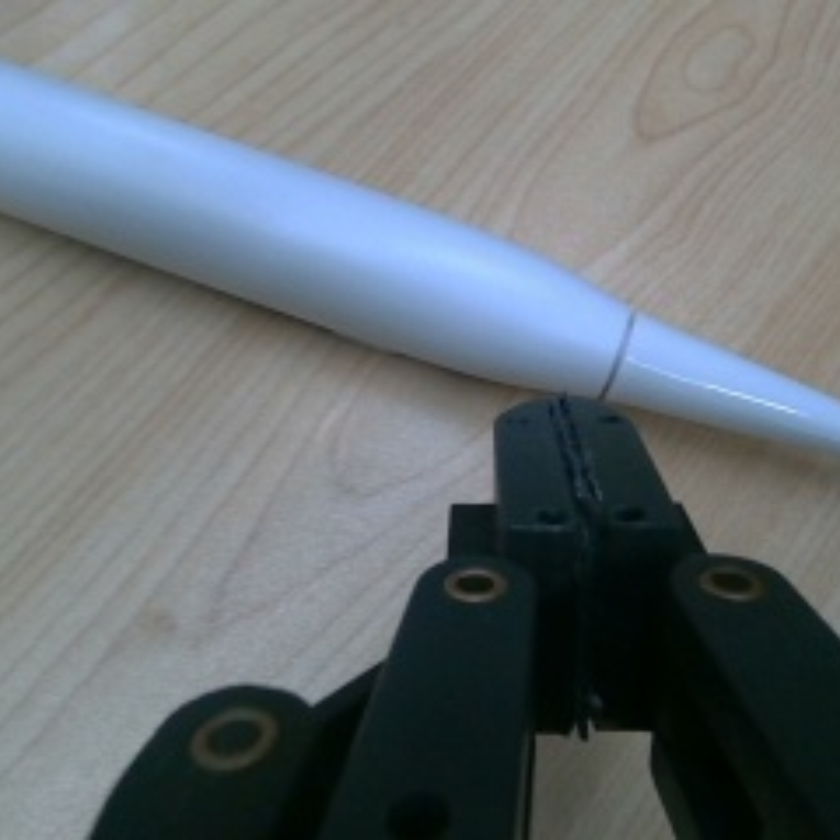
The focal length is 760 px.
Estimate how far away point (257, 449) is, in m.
0.129
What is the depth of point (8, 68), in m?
0.129
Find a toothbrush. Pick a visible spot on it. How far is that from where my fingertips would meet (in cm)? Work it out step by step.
Where the fingertips would meet: pixel (541, 470), depth: about 11.4 cm
Toothbrush: pixel (260, 239), depth: about 12.4 cm
Ahead = object depth - fingertip depth = 12.4 - 11.4 = 1.0 cm
Right of the fingertips: about -4.5 cm
Down from the fingertips: about -3.7 cm
Straight-line distance = sqrt(ahead^2 + right^2 + down^2) = sqrt(1.0^2 + (-4.5)^2 + (-3.7)^2) = 5.9 cm
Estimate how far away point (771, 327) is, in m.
0.146
